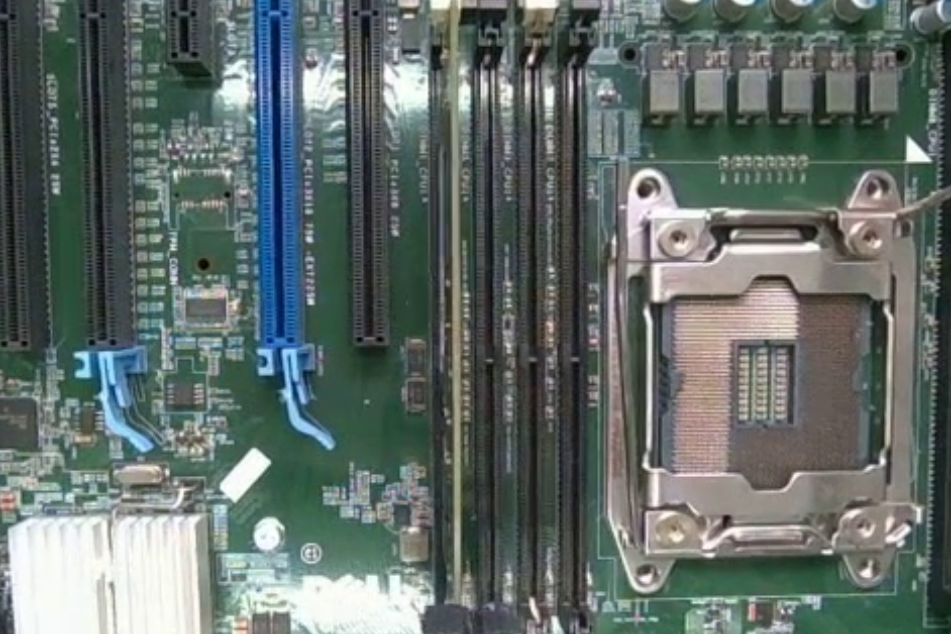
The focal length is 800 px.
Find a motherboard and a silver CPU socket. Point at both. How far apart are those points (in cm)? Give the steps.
Motherboard: at (453, 241), depth ≈ 18.8 cm
Silver CPU socket: at (762, 328), depth ≈ 19.1 cm
Difference across the image ≈ 7.7 cm
Depth difference = 19.1 − 18.8 = 0.3 cm
Total distance = √(difference across the image² + depth difference²) = √(7.7² + 0.3²) = 7.7 cm
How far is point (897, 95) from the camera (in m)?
0.18
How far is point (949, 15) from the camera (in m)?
0.18
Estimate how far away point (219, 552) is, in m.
0.19
